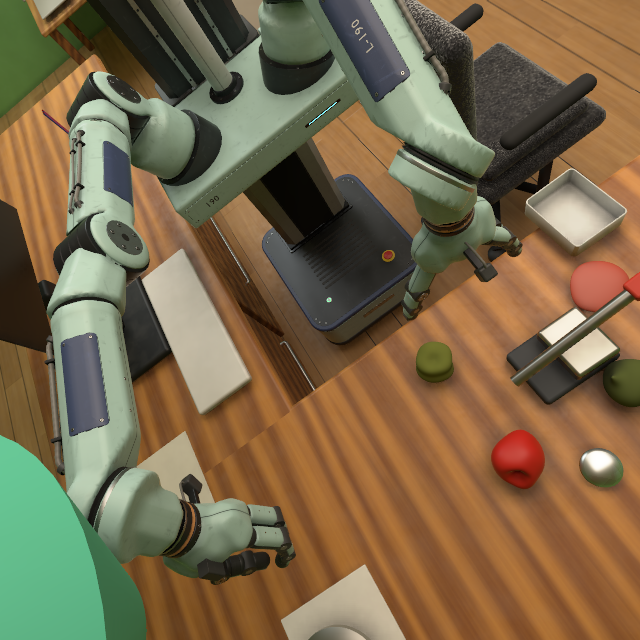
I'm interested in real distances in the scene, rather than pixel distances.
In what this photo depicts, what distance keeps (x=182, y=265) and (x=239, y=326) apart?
0.902 ft

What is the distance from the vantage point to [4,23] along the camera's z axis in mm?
3068

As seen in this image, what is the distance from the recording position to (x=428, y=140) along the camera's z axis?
40.5 cm

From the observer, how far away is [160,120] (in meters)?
0.89

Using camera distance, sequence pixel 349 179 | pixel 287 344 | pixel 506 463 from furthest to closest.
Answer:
pixel 349 179 → pixel 287 344 → pixel 506 463

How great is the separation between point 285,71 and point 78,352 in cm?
73.0

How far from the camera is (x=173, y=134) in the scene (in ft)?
2.96

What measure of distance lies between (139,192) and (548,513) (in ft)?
4.72

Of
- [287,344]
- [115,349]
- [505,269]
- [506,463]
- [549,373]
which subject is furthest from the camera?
[287,344]

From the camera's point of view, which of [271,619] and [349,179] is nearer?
[271,619]

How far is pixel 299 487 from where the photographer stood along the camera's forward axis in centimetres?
96.5

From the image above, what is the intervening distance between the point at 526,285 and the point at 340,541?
658mm

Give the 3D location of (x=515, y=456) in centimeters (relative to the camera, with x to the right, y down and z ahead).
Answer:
(34.0, 23.7, 76.8)

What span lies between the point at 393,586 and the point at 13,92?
4.22 m

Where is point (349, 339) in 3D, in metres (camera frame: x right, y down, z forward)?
(0.116, 0.077, 1.744)

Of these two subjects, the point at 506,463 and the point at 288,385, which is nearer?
the point at 506,463

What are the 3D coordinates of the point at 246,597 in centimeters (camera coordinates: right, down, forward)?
(-15.5, 58.3, 92.9)

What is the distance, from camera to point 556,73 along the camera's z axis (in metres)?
1.91

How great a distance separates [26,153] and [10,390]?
135.7 centimetres

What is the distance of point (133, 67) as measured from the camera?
120.39 inches

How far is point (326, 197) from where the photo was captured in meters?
1.63

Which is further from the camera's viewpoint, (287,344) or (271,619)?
(287,344)

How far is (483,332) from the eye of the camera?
93.5 centimetres
